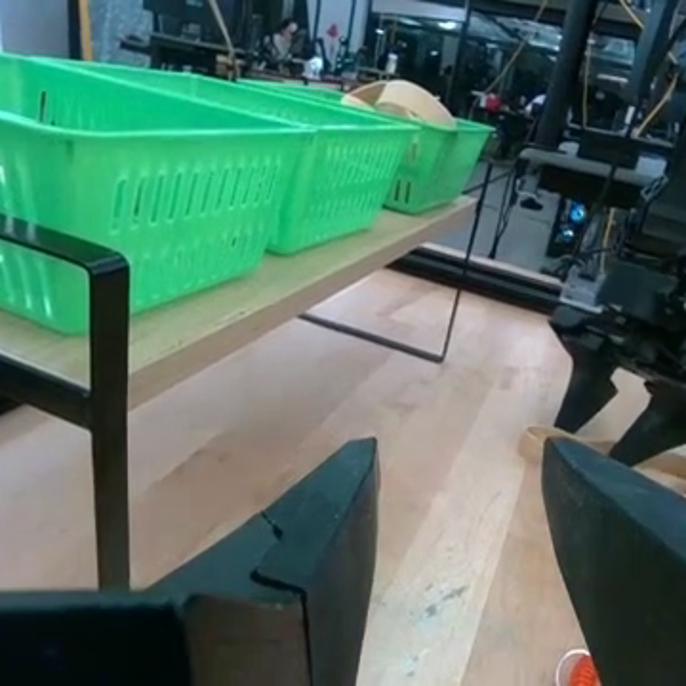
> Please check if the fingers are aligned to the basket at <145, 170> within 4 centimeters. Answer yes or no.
no
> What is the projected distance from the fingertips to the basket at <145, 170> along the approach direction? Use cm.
6.6 centimeters
